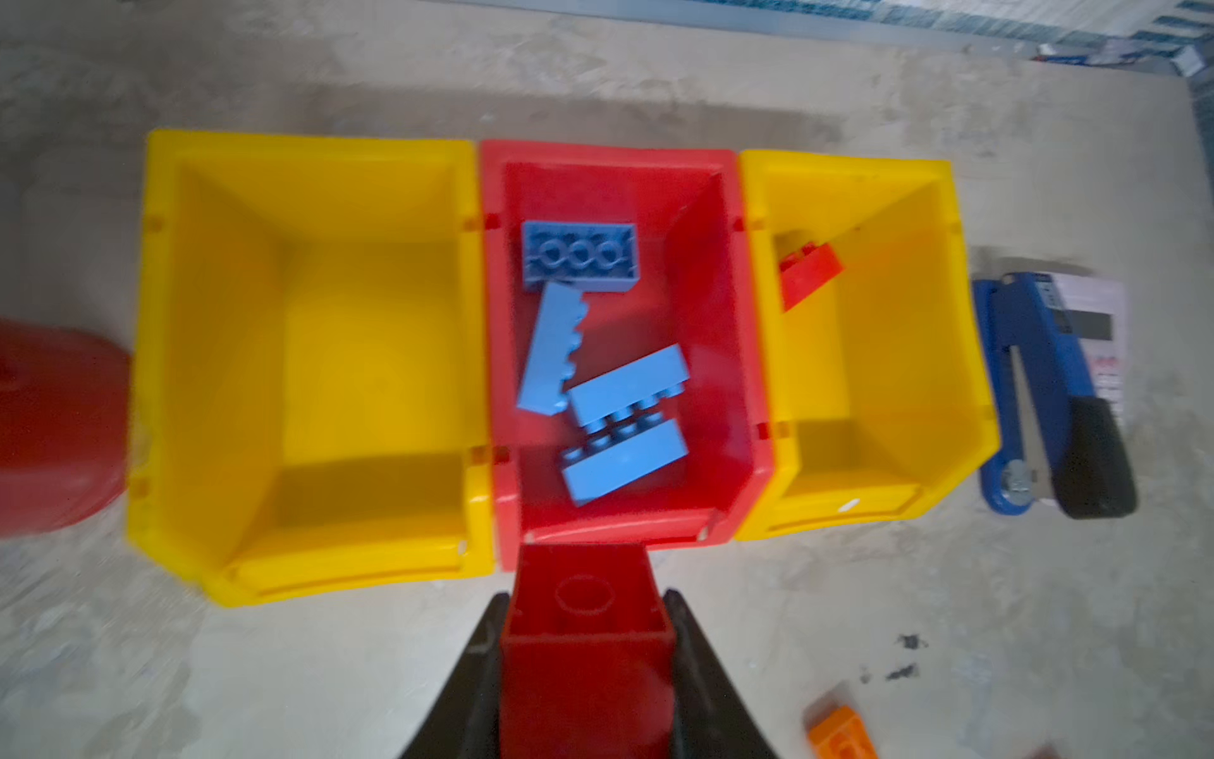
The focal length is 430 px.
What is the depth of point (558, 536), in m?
0.197
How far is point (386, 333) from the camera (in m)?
0.236
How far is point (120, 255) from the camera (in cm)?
22.2
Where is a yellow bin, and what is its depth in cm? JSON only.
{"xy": [309, 481], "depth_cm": 22.1}
